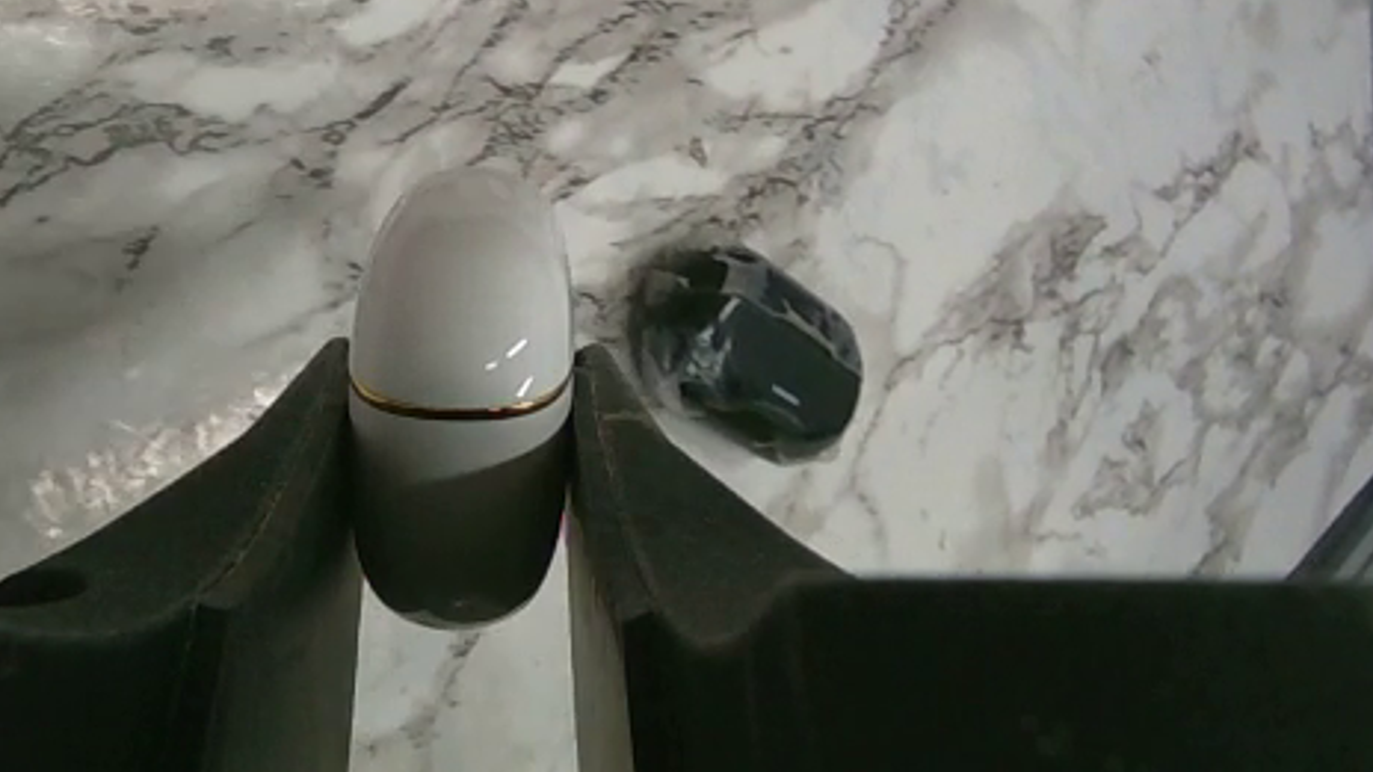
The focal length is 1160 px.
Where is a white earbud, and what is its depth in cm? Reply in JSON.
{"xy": [463, 312], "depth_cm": 11.6}
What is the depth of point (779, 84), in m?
0.286
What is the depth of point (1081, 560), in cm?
40.0
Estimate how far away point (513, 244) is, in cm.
12.1
